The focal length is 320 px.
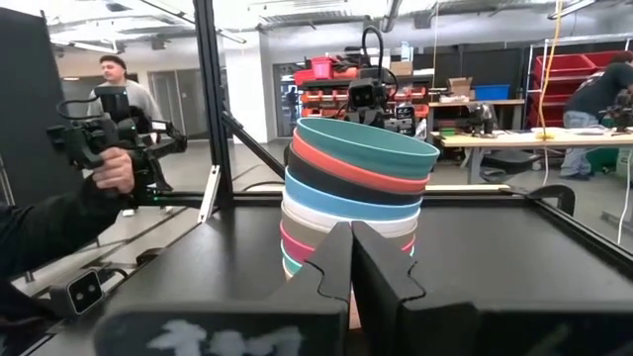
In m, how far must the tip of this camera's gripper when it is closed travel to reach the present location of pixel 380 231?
0.192

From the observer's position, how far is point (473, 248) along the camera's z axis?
0.510 metres

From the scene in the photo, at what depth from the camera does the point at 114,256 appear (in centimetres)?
218.5

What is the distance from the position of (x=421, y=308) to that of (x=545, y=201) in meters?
0.754

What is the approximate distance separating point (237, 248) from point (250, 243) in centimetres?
2.5

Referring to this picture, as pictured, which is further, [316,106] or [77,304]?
[316,106]

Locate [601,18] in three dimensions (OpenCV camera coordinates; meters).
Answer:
(3.406, -1.911, 3.805)

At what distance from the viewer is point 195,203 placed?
2.611ft

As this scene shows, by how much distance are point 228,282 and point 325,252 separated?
0.415 metres

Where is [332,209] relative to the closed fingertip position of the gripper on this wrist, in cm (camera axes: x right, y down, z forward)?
(0.4, 0.9, 17.8)

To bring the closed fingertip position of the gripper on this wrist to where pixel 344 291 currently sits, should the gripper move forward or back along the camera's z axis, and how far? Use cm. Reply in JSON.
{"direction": "back", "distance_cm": 4.8}

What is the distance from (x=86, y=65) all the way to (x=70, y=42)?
0.309m

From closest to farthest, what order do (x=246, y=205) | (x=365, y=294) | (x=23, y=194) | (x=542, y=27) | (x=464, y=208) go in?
(x=365, y=294) → (x=464, y=208) → (x=246, y=205) → (x=23, y=194) → (x=542, y=27)

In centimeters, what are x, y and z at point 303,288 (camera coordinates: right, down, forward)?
(-0.3, 2.1, 6.2)

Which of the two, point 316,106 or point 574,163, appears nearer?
point 316,106

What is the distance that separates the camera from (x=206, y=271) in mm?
486

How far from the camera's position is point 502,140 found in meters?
1.902

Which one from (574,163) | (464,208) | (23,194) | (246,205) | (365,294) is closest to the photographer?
(365,294)

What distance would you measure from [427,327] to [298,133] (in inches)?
10.76

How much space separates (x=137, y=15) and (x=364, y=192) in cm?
490.4

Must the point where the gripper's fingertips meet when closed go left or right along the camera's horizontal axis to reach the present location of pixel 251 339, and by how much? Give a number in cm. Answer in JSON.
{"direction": "left", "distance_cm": 1.8}

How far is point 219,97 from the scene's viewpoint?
0.721 metres

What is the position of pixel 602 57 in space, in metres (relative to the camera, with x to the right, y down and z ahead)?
(2.790, -1.174, 3.101)

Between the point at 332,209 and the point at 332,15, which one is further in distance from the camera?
the point at 332,15

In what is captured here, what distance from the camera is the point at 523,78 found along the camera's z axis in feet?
11.281

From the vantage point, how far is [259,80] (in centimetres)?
471.1

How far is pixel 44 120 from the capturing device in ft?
6.239
